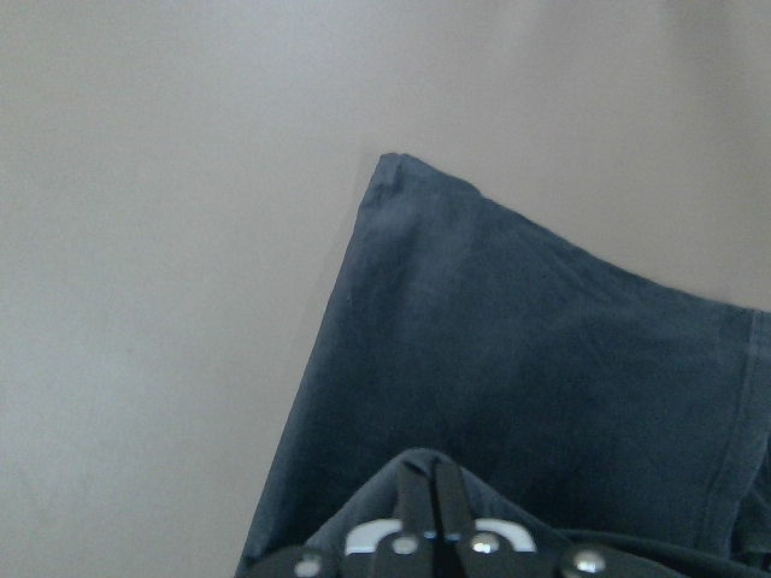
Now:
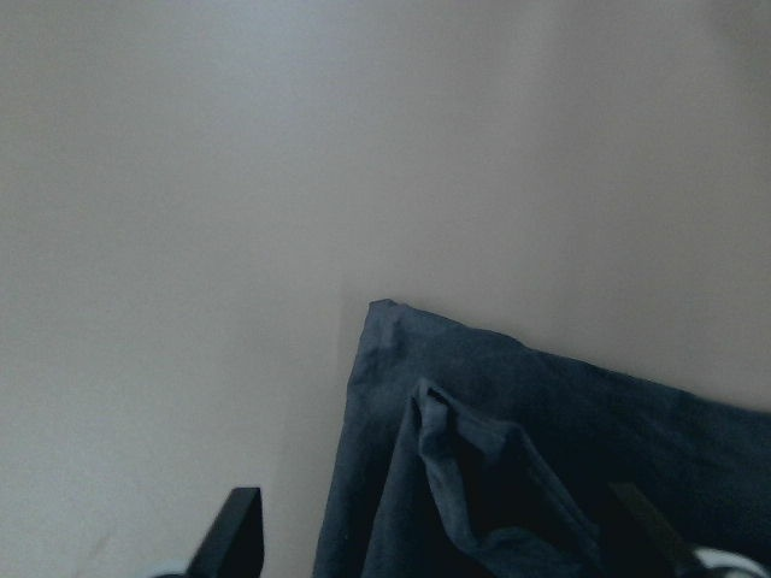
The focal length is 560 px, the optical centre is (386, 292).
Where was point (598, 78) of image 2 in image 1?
out of view
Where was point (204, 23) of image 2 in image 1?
out of view
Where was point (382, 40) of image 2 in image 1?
out of view
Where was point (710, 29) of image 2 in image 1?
out of view
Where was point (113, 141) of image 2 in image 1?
out of view
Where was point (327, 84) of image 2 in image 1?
out of view
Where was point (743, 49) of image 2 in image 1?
out of view
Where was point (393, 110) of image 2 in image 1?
out of view
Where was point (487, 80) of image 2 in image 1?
out of view
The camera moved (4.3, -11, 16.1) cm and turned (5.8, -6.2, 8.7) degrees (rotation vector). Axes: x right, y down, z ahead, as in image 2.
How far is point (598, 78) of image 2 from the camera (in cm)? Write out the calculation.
Same point in image 1: out of view, so can't triangulate
Depth ≈ 33.3 cm
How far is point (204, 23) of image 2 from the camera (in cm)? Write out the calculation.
Same point in image 1: out of view, so can't triangulate
Depth ≈ 34.5 cm
